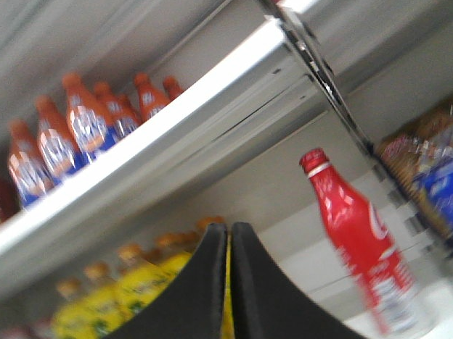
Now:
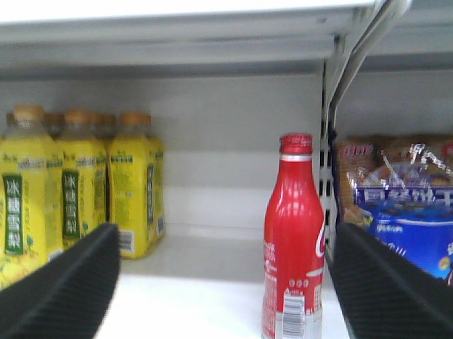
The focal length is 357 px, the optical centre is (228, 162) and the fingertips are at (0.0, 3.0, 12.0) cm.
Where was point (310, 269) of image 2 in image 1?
[380, 252]
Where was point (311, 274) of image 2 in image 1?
[384, 256]
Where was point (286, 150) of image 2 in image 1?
[308, 168]
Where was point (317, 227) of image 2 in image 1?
[364, 211]
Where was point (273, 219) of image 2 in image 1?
[330, 227]
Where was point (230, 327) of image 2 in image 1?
out of view
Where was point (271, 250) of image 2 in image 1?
[343, 251]
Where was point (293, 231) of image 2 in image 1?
[347, 226]
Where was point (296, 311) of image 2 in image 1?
[390, 296]
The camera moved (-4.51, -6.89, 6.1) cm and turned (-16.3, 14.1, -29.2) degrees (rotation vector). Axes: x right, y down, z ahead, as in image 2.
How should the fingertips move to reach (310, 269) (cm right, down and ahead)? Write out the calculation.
Match in image 1: (380, 252)
Lens distortion: small
With the camera's turn undone = (380, 252) rotated by (16.3, -14.1, 29.2) degrees = (251, 185)
Disparity in y = 185 - 269 = -84 px
Pixels from centre = 185 - 162 = 23 px
Depth = (focal length × move down - pixels from centre × move ahead) / disparity = (357 × (-6.89) - 23 × 6.1) / (-84) = (-2459.73 - 140.3) / (-84) = -2600.03 / (-84) = 31.0 cm
Right of the camera = (x - centre x) × depth / focal length = (310 - 228) × 31.0 / 357 = 7.1 cm
Down from the camera = (y - centre y) × depth / focal length = (269 - 162) × 31.0 / 357 = 9.3 cm
From the fingertips = (right, down, depth) - fingertips = (7.1, 9.3, 31.0) - (0.0, 3.0, 12.0) = (7.1, 6.3, 19.0) cm
Would the fingertips close on that exact spot? no
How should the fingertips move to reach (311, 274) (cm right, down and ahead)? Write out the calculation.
Match in image 1: (384, 256)
Lens distortion: small
With the camera's turn undone = (384, 256) rotated by (16.3, -14.1, 29.2) degrees = (252, 190)
Disparity in y = 190 - 274 = -84 px
Pixels from centre = 190 - 162 = 28 px
Depth = (focal length × move down - pixels from centre × move ahead) / disparity = (357 × (-6.89) - 28 × 6.1) / (-84) = (-2459.73 - 170.8) / (-84) = -2630.53 / (-84) = 31.3 cm
Right of the camera = (x - centre x) × depth / focal length = (311 - 228) × 31.3 / 357 = 7.3 cm
Down from the camera = (y - centre y) × depth / focal length = (274 - 162) × 31.3 / 357 = 9.8 cm
From the fingertips = (right, down, depth) - fingertips = (7.3, 9.8, 31.3) - (0.0, 3.0, 12.0) = (7.3, 6.8, 19.3) cm
Would the fingertips close on that exact spot? no
